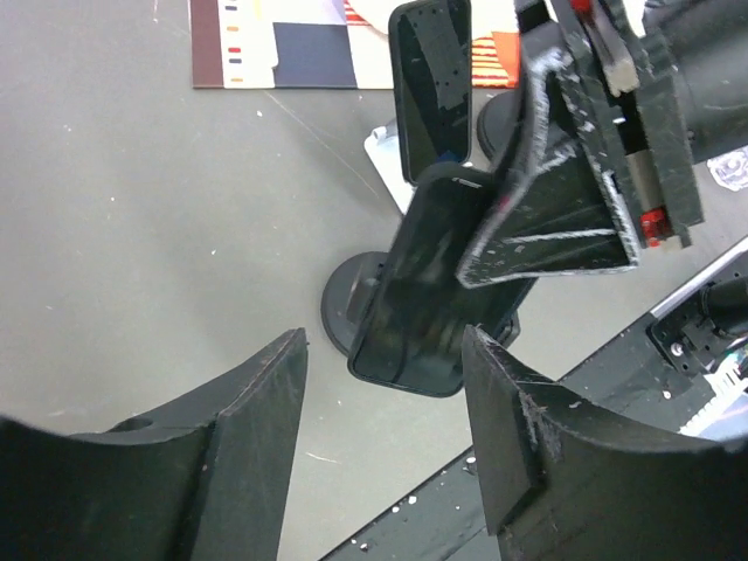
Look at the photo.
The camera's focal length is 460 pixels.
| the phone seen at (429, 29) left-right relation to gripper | right |
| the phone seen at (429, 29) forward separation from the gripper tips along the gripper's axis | 29.4 centimetres |
